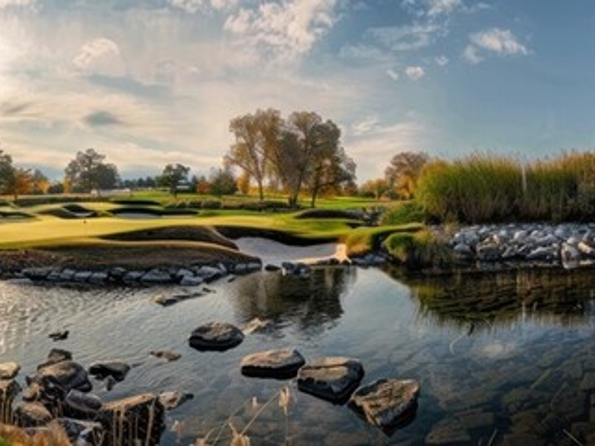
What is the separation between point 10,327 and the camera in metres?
15.9

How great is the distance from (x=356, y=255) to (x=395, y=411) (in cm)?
1959

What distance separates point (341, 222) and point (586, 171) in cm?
1368

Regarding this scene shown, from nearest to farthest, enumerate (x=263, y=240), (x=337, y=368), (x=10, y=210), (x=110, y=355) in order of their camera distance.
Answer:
(x=337, y=368) < (x=110, y=355) < (x=263, y=240) < (x=10, y=210)

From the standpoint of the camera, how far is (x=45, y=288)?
2157 cm

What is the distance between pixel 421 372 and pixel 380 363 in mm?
933

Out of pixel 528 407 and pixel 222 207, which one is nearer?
pixel 528 407

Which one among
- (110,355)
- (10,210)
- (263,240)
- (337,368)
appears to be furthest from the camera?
(10,210)

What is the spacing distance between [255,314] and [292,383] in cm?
615

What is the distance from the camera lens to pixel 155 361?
41.2ft

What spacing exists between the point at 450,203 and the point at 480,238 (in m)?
6.60

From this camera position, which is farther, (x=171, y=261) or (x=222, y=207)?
(x=222, y=207)

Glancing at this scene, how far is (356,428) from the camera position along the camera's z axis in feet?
28.8

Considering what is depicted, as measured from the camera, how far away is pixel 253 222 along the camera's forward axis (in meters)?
38.3

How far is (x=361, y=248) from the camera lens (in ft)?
95.5

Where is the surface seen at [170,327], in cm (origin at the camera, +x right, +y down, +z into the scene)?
(-252, 214, 1545)

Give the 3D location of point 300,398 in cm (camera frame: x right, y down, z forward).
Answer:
(7, 238, 1003)

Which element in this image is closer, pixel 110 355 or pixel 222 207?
pixel 110 355

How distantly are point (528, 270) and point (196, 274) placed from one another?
10.8m

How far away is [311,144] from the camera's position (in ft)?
251

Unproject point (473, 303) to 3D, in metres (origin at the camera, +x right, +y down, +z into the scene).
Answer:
(4.26, 1.95, 17.31)

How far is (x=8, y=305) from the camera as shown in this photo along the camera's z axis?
18.7 meters

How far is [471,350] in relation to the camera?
12343 millimetres
